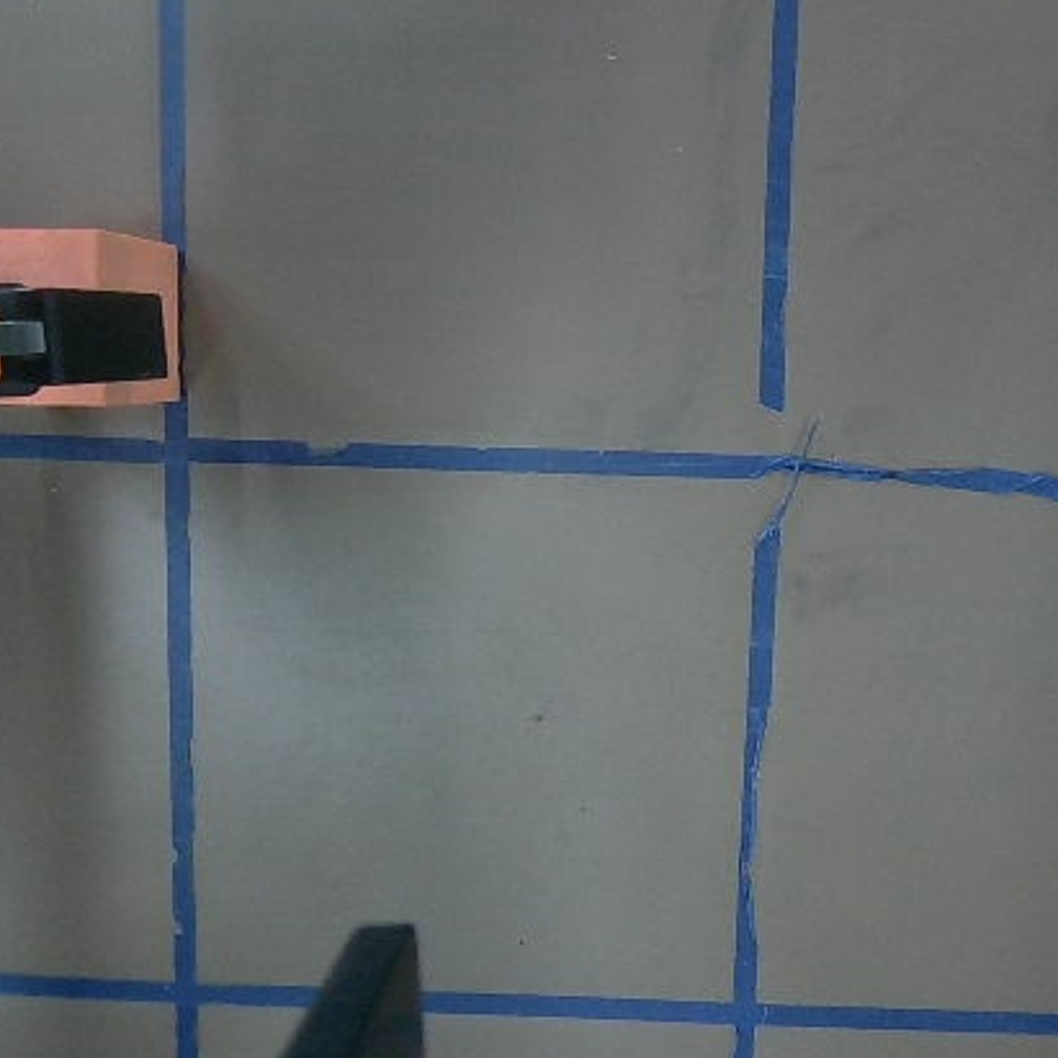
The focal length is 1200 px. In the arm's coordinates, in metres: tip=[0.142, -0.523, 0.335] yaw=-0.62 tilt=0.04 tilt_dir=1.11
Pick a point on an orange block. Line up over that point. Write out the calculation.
Orange block: at (27, 256)
Going straight down, the gripper lands at: (730, 606)
Offset right in the picture ≈ -0.250 m
Offset up in the picture ≈ 0.141 m
Picture right, in the arm's axes = (cos(yaw), sin(yaw)) = (cos(-0.62), sin(-0.62)) = (0.814, -0.581)
Picture up, in the arm's axes = (-sin(yaw), cos(yaw)) = (0.581, 0.814)
Move = offset right × picture right + offset up × picture up = -0.250 × (0.814, -0.581) + 0.141 × (0.581, 0.814) = (-0.122, 0.260) m
Goal = tip + move = (0.142, -0.523) + (-0.122, 0.260) = (0.020, -0.263) m
Distance to move = √((-0.122)² + 0.260²) = 0.287 m
Lined up before the move (within 0.02 m)? 0.287 ≥ 0.02, so no
